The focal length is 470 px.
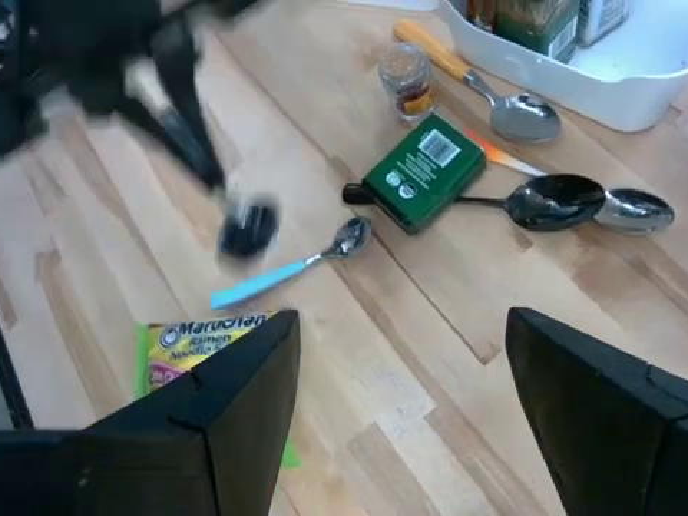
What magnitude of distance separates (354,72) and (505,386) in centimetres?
30.7

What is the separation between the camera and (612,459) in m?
0.073

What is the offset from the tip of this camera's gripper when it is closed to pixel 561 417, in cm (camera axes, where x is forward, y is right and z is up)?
(-2.1, 2.5, -1.3)

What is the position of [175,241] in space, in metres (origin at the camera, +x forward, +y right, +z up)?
(0.457, -0.161, 0.016)

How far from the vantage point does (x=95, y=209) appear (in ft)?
1.661

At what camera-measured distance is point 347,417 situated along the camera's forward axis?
0.354 meters

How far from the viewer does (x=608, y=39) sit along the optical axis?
14.03 inches

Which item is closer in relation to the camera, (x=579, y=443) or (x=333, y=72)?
(x=579, y=443)

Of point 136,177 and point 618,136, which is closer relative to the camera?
point 618,136

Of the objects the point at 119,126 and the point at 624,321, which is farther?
the point at 119,126

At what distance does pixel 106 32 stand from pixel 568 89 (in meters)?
0.299

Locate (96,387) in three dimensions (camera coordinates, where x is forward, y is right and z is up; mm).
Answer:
(441, -227, -119)

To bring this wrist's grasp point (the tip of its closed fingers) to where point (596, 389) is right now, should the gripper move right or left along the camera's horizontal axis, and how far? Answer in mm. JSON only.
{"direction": "right", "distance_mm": 26}

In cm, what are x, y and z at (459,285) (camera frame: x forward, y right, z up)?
(35.0, 8.8, -2.1)

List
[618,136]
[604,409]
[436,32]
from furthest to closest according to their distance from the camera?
1. [436,32]
2. [618,136]
3. [604,409]

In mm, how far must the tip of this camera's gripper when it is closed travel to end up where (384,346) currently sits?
255

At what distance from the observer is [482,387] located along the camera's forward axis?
1.069 feet

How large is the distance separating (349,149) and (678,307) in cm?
28.1

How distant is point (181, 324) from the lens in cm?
39.1

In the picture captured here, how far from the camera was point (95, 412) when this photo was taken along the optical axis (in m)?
0.434

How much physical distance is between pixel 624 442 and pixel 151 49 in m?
0.272

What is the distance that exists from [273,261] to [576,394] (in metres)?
0.347

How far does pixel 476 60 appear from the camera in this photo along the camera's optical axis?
387mm

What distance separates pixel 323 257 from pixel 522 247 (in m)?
0.160

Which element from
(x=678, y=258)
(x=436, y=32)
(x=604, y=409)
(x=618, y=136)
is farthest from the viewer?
(x=436, y=32)

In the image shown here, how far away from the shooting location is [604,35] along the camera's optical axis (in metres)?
0.354

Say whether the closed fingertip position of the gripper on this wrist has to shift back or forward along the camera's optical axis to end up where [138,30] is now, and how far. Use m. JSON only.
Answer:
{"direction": "forward", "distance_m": 0.131}
